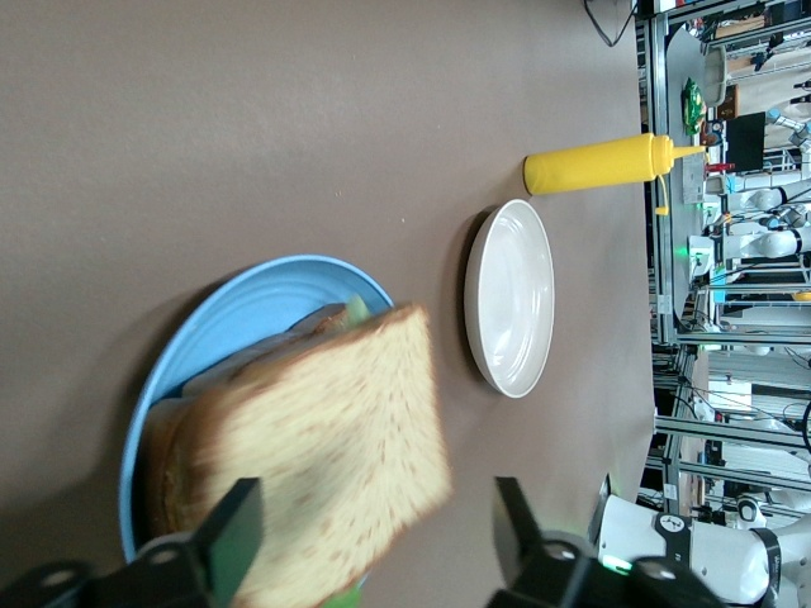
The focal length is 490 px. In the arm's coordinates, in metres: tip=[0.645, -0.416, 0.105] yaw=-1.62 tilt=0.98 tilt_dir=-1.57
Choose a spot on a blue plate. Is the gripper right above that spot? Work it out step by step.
Blue plate: pixel (274, 294)
Where the gripper would land: (269, 463)
Gap right in the picture: about 0.049 m
Gap up in the picture: about 0.066 m
Picture right, in the arm's axes = (cos(yaw), sin(yaw)) = (cos(-1.62), sin(-1.62)) = (-0.049, -0.999)
Picture up, in the arm's axes = (-sin(yaw), cos(yaw)) = (0.999, -0.049)
Move = gap right * picture right + gap up * picture up = 0.049 * (-0.049, -0.999) + 0.066 * (0.999, -0.049) = (0.064, -0.052) m
Target = tip + move = (0.645, -0.416) + (0.064, -0.052) = (0.709, -0.468) m
Distance to move = sqrt(0.064^2 + (-0.052)^2) = 0.082 m
Lined up (within 0.02 m)? 0.082 >= 0.02, so no
